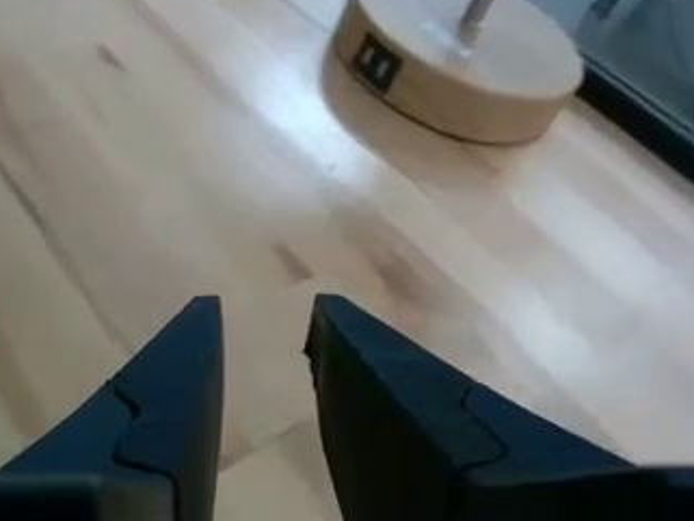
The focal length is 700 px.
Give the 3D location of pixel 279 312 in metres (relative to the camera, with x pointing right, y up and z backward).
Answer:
(-0.026, -0.020, -0.271)

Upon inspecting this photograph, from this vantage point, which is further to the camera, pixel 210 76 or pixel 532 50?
pixel 532 50

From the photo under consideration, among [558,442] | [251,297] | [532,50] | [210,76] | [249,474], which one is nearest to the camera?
[558,442]

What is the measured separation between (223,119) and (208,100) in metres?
0.01

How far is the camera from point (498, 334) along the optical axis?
31.0 centimetres

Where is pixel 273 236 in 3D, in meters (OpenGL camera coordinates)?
(-0.031, 0.010, -0.296)

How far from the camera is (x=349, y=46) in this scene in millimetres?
398

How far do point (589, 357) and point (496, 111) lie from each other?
13.6 cm

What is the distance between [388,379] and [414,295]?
228mm

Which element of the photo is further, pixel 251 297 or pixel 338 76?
pixel 338 76

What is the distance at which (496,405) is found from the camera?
0.247 feet

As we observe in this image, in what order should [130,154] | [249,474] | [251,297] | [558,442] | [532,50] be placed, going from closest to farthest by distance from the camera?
[558,442] < [249,474] < [251,297] < [130,154] < [532,50]

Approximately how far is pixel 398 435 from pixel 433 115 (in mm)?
328

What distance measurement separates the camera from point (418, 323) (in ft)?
0.97

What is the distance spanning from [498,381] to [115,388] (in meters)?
0.24

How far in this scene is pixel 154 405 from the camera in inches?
2.71

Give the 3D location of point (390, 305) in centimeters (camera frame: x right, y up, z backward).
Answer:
(1.6, -1.8, -29.6)

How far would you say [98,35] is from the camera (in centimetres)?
33.8

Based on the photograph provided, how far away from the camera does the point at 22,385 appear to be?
211mm

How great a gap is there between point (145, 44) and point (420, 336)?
0.20 metres

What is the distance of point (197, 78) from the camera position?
346 mm

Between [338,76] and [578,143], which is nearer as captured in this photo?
[338,76]

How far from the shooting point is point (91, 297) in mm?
241
